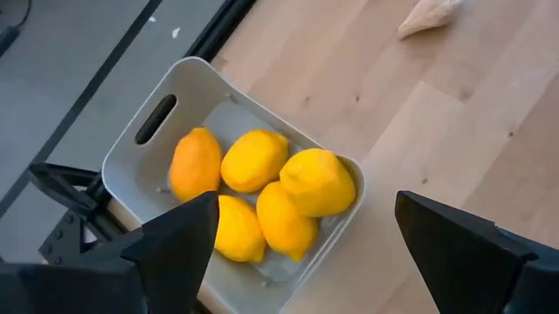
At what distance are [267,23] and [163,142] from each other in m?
0.177

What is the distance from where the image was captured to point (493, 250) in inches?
2.47

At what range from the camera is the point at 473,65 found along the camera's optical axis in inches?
10.55

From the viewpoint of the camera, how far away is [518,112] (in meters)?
0.253

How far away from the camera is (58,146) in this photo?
142.8 centimetres

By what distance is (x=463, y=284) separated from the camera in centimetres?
7.3

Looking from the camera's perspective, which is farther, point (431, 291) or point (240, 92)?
point (240, 92)

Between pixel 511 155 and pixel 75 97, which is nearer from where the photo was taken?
pixel 511 155

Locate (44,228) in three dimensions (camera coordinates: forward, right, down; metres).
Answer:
(1.358, -1.153, 0.332)

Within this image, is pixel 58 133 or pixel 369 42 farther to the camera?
pixel 58 133

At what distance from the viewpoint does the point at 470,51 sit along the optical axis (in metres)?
0.271

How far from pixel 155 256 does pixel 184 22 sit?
5.100 ft

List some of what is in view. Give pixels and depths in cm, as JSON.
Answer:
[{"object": "grey basket", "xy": [131, 149], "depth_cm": 25.9}]

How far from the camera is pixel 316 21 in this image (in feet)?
1.023

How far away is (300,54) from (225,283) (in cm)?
23.9

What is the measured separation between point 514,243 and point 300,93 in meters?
0.256

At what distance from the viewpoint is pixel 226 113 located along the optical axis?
12.20 inches

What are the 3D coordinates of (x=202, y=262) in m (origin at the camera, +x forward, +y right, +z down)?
(0.091, -0.026, 0.033)
